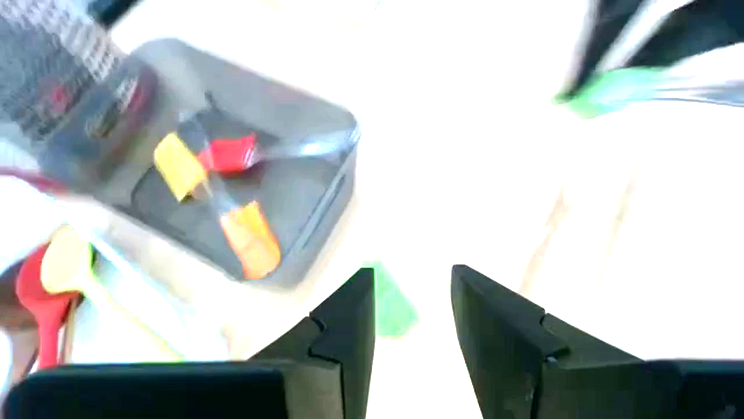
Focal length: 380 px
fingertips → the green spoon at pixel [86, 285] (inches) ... 9.4
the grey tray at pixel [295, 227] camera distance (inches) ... 12.2
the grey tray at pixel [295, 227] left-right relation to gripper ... left
